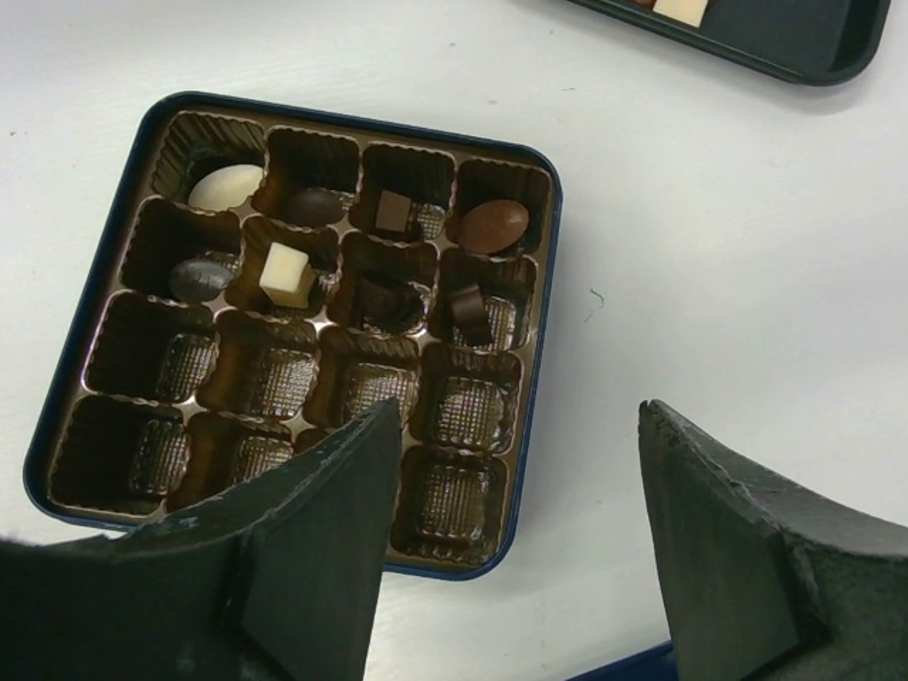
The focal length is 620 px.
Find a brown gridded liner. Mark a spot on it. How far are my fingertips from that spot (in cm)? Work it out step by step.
Where the fingertips would meet: pixel (518, 411), depth ~ 15.0 cm
Brown gridded liner: pixel (220, 382), depth ~ 26.1 cm
Forward = object depth - fingertip depth = 26.1 - 15.0 = 11.1 cm
Right of the fingertips ~ -12.9 cm
Down from the fingertips ~ 0.0 cm
Straight-line distance = sqrt(forward**2 + right**2 + down**2) = sqrt(11.1**2 + (-12.9)**2 + 0.0**2) = 17.0 cm
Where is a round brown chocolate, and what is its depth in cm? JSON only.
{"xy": [491, 227], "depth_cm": 29.8}
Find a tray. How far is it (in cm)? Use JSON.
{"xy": [805, 41], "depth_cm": 36.1}
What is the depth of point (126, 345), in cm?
25.8
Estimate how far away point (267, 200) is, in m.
0.277
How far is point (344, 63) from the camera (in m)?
0.338
